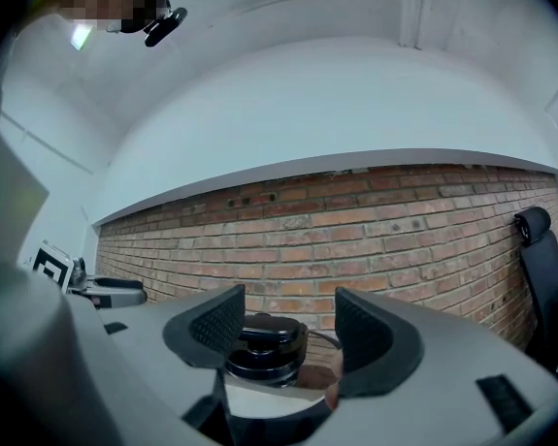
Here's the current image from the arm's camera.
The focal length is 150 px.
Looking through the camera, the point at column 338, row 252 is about 0.45 m away.
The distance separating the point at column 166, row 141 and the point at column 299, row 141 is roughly 0.94 m.
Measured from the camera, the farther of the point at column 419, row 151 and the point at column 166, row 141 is the point at column 166, row 141.
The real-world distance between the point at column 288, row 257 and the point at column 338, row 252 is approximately 0.17 m.
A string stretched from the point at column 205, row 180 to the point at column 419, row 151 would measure 0.80 m.
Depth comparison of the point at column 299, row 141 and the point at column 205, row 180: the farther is the point at column 205, row 180.
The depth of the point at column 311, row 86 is 0.53 m.
